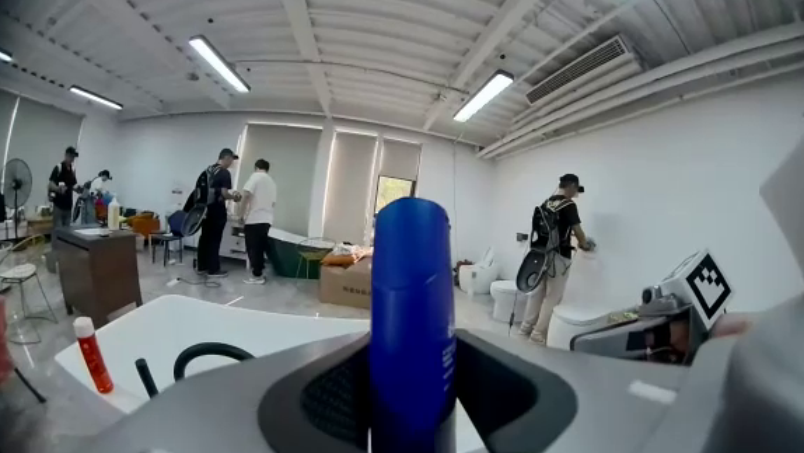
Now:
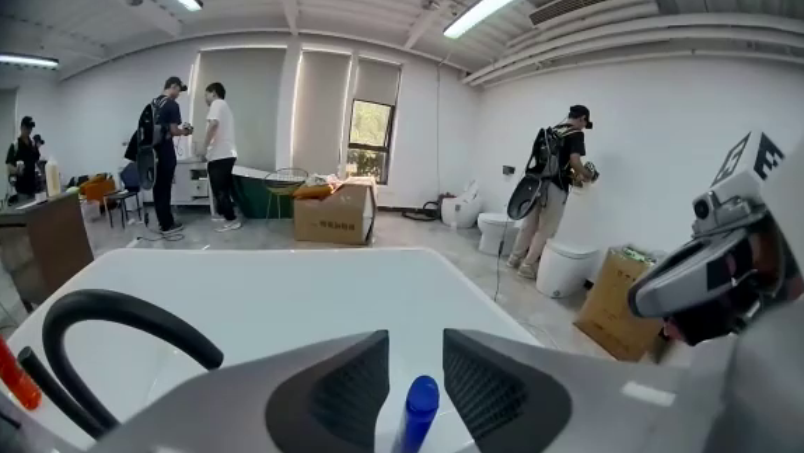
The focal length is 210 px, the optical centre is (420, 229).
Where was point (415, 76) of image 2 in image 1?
[433, 153]
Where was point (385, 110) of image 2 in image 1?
[407, 184]
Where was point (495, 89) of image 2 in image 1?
[506, 160]
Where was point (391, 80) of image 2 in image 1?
[412, 158]
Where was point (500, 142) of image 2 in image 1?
[512, 209]
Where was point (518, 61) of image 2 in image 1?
[524, 134]
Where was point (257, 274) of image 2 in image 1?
[286, 333]
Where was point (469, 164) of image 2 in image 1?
[486, 232]
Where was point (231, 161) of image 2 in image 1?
[266, 226]
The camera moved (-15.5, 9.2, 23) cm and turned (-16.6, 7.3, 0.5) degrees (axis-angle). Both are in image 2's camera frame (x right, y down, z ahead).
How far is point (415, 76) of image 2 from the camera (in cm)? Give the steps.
Same point in image 1: (433, 153)
Lens distortion: too large to triangulate
Depth ~ 329.1 cm
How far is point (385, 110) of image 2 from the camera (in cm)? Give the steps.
Same point in image 1: (407, 184)
Lens distortion: too large to triangulate
Depth ~ 345.2 cm
